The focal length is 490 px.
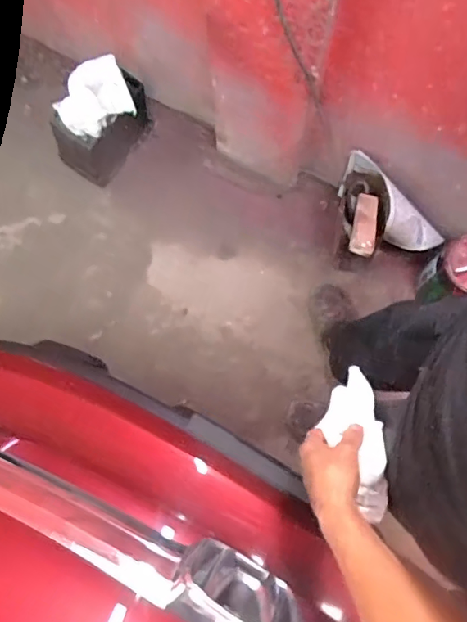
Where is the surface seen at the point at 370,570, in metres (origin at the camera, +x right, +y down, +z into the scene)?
(0.117, 0.221, 0.414)

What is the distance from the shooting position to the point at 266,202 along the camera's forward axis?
1447 millimetres

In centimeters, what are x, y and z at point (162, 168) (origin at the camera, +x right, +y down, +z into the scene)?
(-20.7, -41.7, 141.7)

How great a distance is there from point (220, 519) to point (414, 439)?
0.42 m

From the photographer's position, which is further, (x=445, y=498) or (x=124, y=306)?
(x=124, y=306)

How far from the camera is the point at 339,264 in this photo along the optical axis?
4.390 feet

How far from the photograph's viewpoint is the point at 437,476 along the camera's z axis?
1.339ft

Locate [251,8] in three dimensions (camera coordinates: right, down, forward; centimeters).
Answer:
(3.3, -53.6, 86.1)

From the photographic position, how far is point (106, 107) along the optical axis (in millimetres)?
1185

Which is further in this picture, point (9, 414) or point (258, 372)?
point (258, 372)

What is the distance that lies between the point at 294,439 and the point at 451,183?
742mm

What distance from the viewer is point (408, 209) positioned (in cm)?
121.2

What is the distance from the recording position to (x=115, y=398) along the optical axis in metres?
0.73

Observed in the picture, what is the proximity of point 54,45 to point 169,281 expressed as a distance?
0.79m

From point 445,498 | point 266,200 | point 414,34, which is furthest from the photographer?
point 266,200

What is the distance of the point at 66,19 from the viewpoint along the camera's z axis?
51.73 inches

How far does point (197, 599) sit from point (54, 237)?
1.18 metres

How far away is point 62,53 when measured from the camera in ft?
4.76

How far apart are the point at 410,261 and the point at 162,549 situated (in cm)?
106.2

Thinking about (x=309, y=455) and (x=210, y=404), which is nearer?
(x=309, y=455)

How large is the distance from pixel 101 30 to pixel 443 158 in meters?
0.94

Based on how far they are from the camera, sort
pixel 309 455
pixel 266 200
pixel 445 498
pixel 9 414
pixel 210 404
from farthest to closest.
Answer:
pixel 266 200
pixel 210 404
pixel 9 414
pixel 309 455
pixel 445 498

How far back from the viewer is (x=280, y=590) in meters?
0.50
